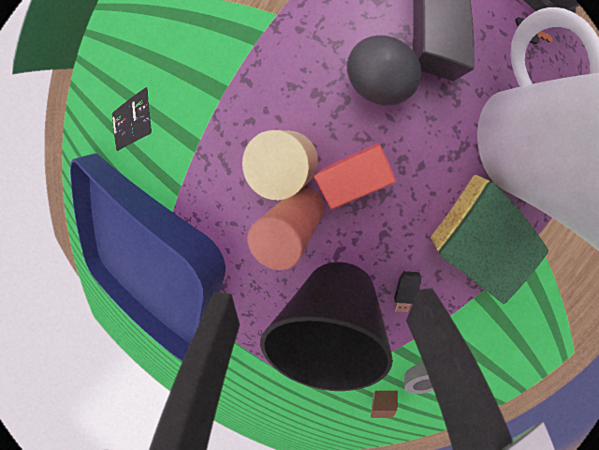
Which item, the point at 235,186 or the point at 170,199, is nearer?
the point at 235,186

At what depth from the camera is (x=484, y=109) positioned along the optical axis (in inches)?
3.87

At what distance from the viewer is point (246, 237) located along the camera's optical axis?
0.193 meters

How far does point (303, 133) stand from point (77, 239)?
0.632 metres

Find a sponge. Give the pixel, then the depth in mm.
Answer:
[489,240], 107 mm

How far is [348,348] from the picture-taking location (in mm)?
160

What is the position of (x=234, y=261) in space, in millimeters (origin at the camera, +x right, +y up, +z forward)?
(-63, -35, 208)

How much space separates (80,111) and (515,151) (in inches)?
20.80

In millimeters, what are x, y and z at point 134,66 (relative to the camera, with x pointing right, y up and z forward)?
(-188, 180, 155)

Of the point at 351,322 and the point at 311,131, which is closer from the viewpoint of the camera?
the point at 351,322

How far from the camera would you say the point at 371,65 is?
0.275ft

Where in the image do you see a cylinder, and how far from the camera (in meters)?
(286, 230), 0.104 meters

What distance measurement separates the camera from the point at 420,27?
0.076 metres

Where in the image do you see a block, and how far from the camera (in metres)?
(355, 176), 0.116 metres

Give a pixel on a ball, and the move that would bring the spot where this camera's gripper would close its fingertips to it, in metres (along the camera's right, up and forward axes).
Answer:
[384, 69], offset (0.027, 0.116, -0.018)

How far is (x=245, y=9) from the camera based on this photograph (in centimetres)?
11.4

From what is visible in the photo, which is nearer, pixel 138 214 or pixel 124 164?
pixel 138 214

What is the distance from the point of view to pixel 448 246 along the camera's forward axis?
118 mm

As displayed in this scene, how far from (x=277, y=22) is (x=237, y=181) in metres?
0.133

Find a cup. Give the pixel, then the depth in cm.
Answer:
(329,343), 16.9 cm

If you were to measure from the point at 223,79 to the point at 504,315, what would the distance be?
34.9 centimetres

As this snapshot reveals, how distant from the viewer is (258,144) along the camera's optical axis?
12.8 cm

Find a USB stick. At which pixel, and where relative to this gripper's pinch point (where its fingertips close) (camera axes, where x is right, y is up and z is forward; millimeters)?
[406,290], offset (74, -11, 60)
